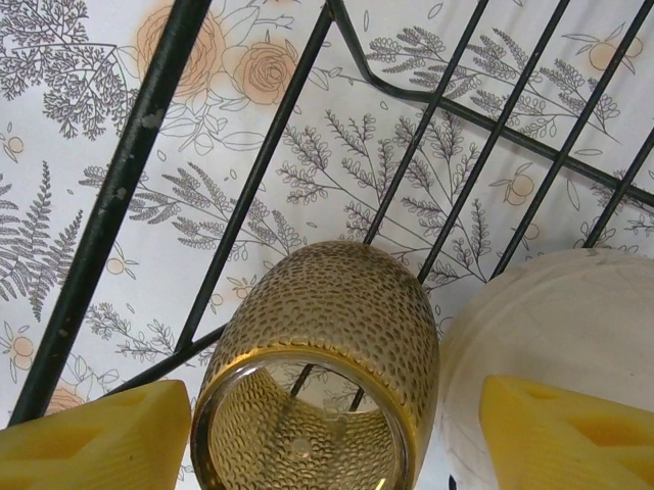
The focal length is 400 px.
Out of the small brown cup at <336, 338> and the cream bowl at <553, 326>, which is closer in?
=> the small brown cup
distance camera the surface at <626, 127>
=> 16.5 cm
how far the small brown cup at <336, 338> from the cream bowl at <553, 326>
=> 7.1 cm
